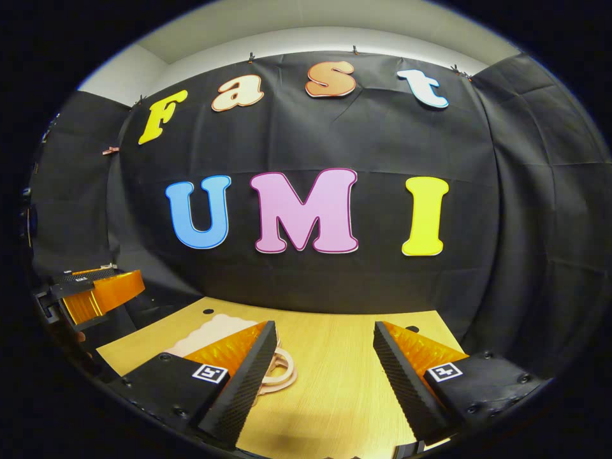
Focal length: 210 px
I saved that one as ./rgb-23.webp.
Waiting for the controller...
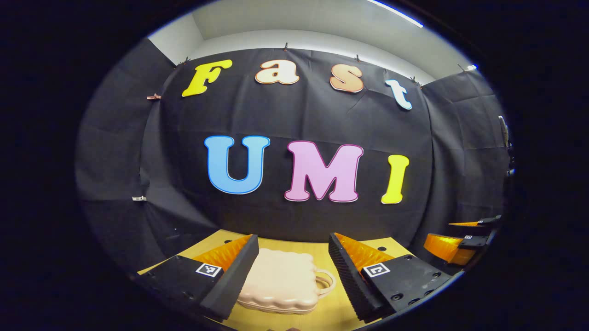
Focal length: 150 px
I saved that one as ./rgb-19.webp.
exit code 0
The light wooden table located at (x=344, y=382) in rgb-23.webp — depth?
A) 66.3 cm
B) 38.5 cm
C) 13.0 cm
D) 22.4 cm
B)
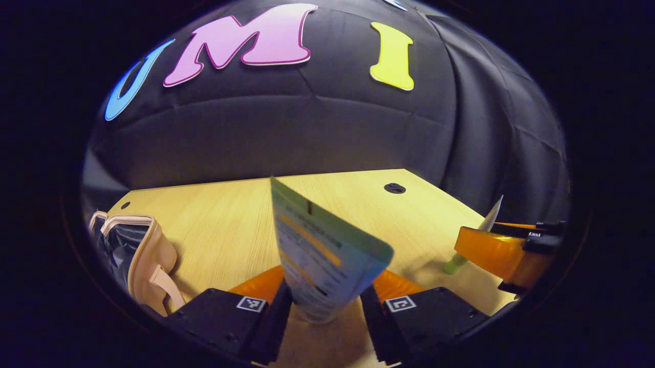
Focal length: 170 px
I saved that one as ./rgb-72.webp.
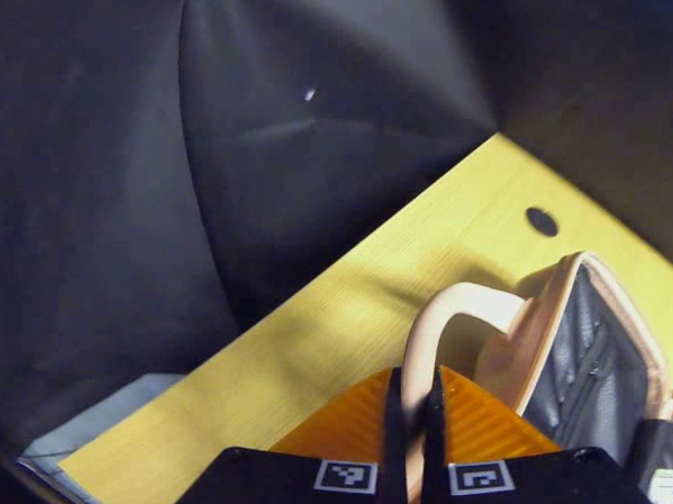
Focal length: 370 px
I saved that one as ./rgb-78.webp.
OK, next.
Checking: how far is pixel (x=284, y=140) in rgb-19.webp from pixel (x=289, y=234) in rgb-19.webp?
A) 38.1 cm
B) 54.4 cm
B)
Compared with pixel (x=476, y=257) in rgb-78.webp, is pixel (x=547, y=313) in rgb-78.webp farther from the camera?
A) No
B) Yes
A)
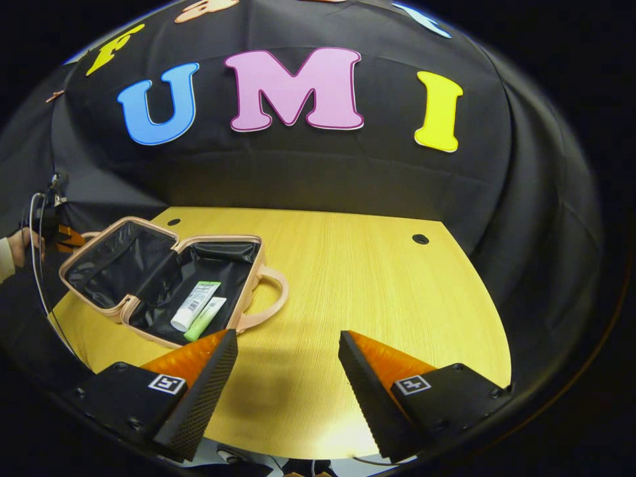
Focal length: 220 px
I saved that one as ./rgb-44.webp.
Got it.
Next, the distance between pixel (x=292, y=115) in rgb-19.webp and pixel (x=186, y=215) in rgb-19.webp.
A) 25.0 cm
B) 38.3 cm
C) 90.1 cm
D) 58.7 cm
C)
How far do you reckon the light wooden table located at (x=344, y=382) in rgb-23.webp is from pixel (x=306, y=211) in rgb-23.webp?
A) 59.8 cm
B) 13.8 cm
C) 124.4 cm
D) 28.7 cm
A)
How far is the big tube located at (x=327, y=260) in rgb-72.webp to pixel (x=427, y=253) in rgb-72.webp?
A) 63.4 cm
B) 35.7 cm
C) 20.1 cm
C)
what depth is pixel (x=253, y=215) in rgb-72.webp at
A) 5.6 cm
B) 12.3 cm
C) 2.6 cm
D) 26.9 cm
D)
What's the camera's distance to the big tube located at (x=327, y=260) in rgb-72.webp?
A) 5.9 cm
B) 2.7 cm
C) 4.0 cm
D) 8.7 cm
A)
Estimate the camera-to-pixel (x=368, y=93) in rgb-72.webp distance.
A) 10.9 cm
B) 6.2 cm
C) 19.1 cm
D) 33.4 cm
D)
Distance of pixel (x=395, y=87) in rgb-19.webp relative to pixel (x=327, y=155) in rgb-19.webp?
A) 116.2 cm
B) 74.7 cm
B)
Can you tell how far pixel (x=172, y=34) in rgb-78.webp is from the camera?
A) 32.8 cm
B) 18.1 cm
A)
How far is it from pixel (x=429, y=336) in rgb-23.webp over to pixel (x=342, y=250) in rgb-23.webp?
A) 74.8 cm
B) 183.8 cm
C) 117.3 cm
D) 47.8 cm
D)
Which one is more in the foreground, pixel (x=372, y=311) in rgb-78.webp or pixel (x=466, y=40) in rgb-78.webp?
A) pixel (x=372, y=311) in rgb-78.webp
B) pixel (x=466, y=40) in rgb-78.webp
A)
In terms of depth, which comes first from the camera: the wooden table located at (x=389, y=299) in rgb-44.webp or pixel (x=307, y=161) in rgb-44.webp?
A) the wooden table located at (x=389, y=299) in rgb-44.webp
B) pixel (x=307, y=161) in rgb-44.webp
A)
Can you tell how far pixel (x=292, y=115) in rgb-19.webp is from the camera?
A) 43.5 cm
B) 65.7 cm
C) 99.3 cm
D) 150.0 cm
B)
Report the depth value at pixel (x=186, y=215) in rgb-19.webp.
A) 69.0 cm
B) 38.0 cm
A)
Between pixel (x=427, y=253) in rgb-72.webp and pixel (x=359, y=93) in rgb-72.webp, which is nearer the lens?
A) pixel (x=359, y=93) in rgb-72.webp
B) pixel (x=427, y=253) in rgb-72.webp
B)
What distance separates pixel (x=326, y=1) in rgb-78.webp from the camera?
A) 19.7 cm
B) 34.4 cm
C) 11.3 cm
B)
